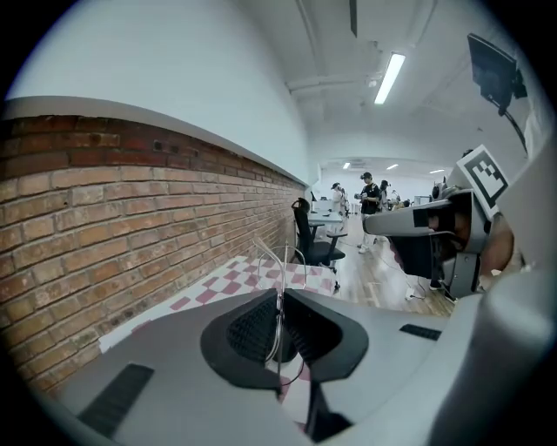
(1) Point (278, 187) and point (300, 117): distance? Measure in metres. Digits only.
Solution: 1.81
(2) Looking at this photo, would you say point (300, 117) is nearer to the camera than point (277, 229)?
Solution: No.
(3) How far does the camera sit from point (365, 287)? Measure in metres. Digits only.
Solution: 1.40
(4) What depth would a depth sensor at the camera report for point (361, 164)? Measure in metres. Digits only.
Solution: 4.98
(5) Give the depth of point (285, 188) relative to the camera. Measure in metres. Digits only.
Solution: 1.84
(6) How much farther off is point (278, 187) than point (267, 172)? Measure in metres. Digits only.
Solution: 0.30
